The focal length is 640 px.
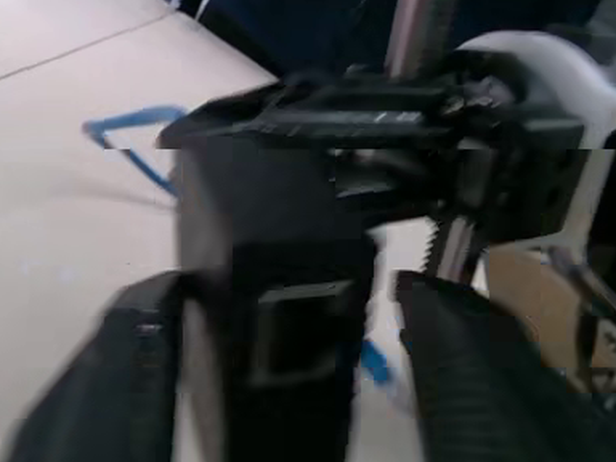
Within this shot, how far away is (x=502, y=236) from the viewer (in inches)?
5.82

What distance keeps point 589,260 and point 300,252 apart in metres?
0.101

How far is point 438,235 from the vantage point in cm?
15.1

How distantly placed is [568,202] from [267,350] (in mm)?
90

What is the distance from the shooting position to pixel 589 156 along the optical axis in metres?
0.150

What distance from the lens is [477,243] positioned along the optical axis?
146mm

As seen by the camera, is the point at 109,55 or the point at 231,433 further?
the point at 109,55

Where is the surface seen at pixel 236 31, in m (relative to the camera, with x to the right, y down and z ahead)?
(-0.085, -0.237, 0.749)

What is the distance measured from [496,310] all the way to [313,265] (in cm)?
2.6

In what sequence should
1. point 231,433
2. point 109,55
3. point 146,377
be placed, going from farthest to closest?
point 109,55 > point 231,433 > point 146,377

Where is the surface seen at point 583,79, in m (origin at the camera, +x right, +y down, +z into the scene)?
(0.062, -0.034, 0.151)

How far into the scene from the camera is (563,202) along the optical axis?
0.151 meters

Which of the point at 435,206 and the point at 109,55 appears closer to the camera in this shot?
the point at 435,206

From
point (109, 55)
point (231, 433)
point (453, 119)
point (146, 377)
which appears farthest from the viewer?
point (109, 55)

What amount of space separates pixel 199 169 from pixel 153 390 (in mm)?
46

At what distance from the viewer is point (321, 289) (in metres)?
0.093

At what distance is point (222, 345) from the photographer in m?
0.096

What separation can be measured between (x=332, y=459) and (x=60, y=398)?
0.167 ft

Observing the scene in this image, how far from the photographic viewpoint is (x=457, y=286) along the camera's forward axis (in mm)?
100

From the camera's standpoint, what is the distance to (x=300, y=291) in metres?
0.093

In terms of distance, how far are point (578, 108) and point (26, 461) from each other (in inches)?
5.29

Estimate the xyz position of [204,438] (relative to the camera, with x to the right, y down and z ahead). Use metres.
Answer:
(-0.019, 0.037, 0.111)

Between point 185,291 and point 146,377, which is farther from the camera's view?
point 185,291
